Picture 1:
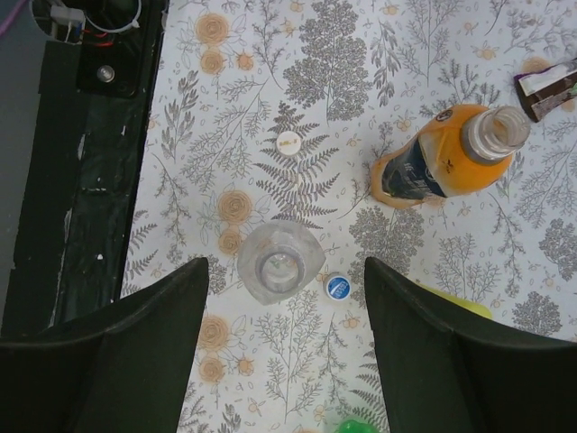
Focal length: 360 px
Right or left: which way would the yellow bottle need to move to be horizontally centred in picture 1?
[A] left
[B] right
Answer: A
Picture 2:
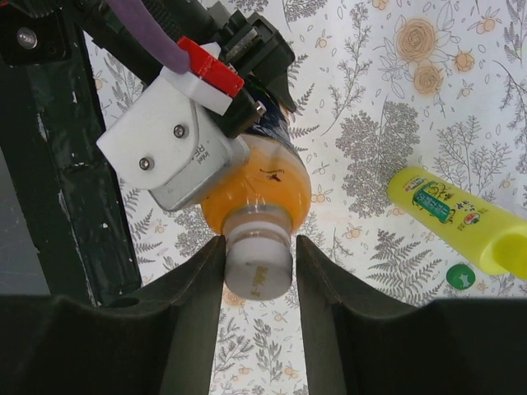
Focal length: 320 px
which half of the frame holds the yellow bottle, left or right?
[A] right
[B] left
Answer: A
